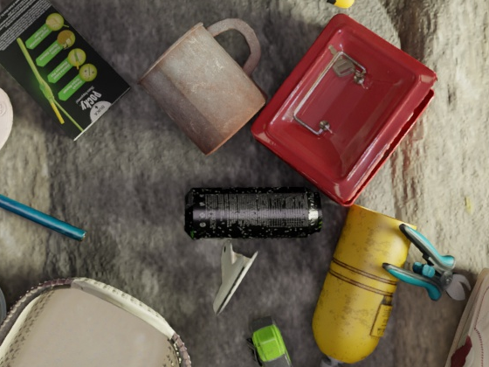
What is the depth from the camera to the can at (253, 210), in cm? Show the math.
Edges: (184, 213), (322, 213)
Physical size across the view ≈ 14.0 cm
Apparent size = 322 - 184 = 138 px
Focal length ≈ 800 px
Depth = focal length * physical size / apparent size = 800 * 14.0 / 138 = 81.2 cm
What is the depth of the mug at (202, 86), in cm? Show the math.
Edges: (170, 119), (257, 38)
Physical size across the view ≈ 12.0 cm
Apparent size = sqrt((257 - 170)^2 + (119 - 38)^2) = 119 px
Depth = focal length * physical size / apparent size = 800 * 12.0 / 119 = 80.7 cm
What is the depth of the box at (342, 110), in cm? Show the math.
Edges: (393, 45), (297, 172)
Physical size across the view ≈ 16.1 cm
Apparent size = sqrt((393 - 297)^2 + (172 - 45)^2) = 159 px
Depth = focal length * physical size / apparent size = 800 * 16.1 / 159 = 81.0 cm
